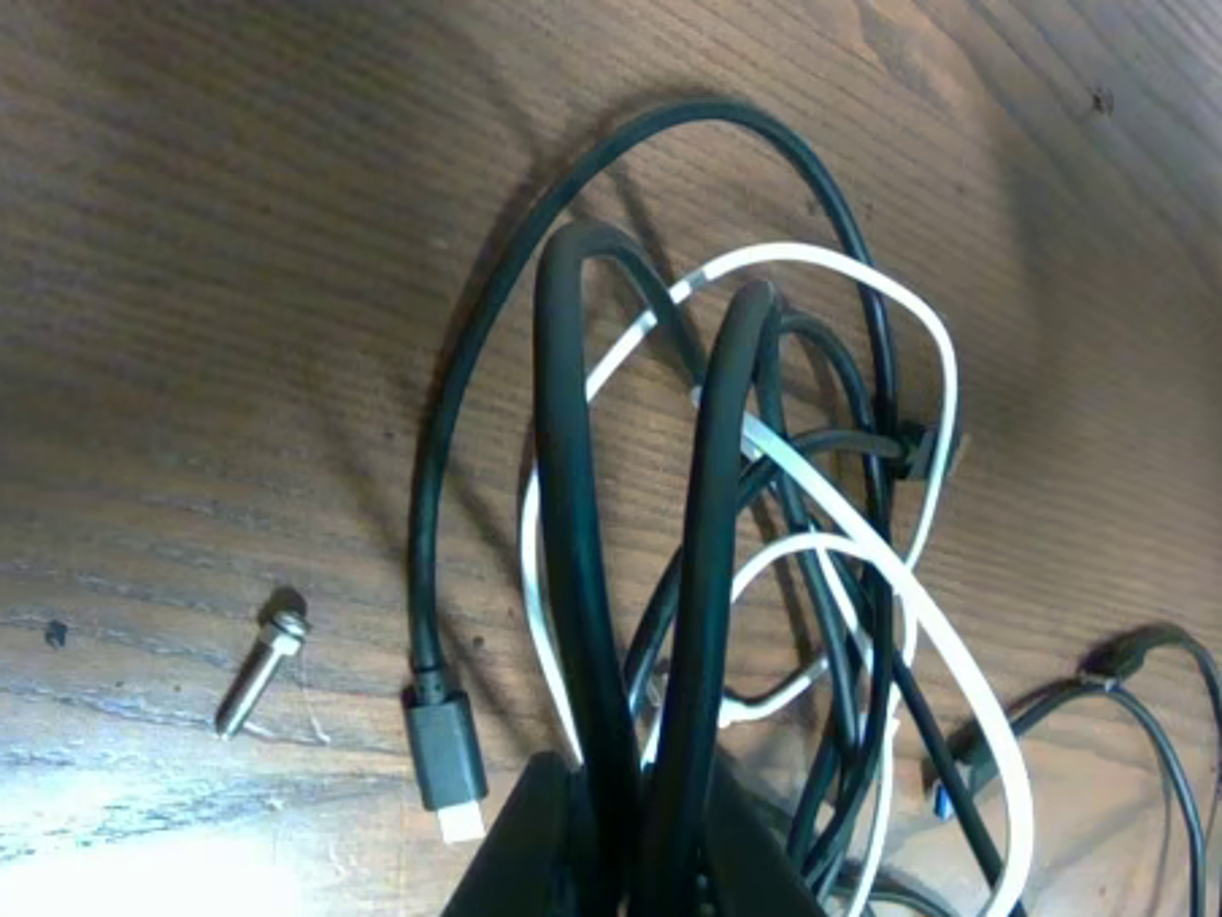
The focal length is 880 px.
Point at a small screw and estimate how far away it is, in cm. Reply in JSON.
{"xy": [282, 631], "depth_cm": 14.4}
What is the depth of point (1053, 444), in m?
0.273
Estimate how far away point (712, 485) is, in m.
0.093
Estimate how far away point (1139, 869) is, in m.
0.323
